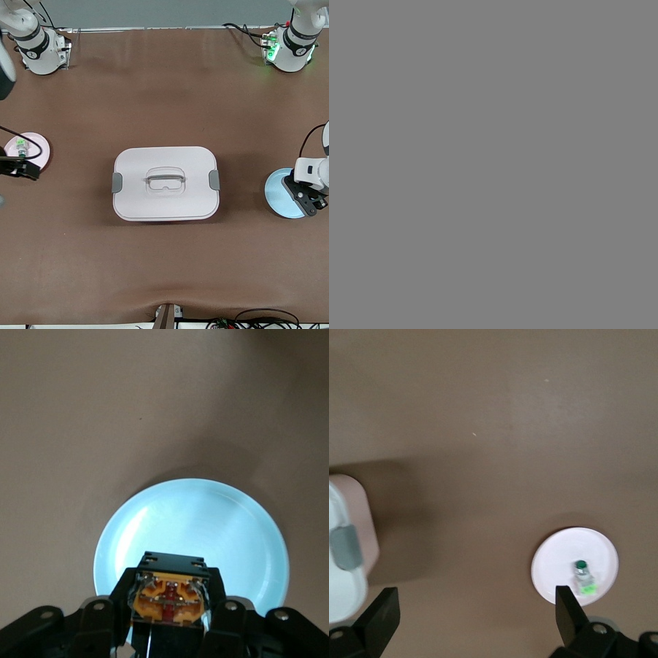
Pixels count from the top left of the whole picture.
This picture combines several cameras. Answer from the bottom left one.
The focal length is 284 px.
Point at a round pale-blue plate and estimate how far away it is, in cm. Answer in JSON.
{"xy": [194, 526], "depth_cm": 27.1}
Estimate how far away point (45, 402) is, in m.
0.26
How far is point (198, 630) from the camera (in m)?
0.13
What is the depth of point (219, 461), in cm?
27.1
